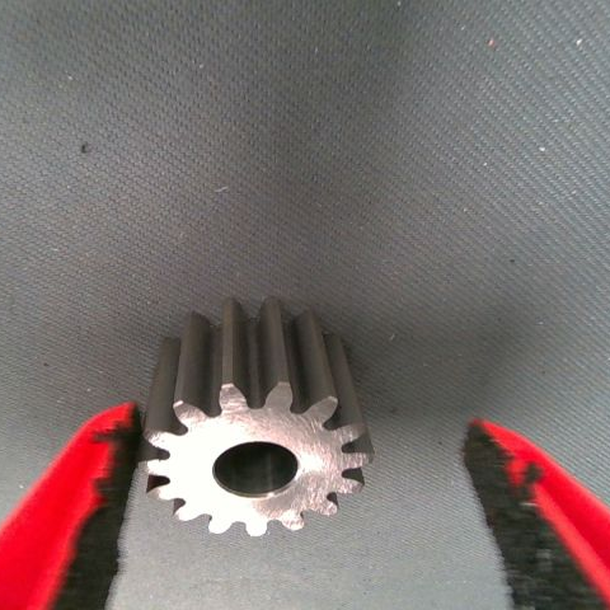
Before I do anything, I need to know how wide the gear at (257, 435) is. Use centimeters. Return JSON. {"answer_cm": 3.5}
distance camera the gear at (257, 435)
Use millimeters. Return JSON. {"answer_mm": 81}
